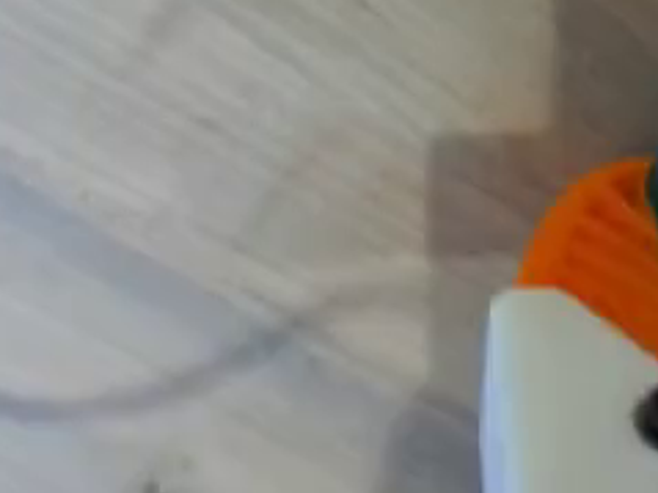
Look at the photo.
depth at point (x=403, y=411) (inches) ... 8.9
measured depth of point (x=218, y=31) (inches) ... 7.4
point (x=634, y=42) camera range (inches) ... 7.1
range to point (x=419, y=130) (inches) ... 7.6
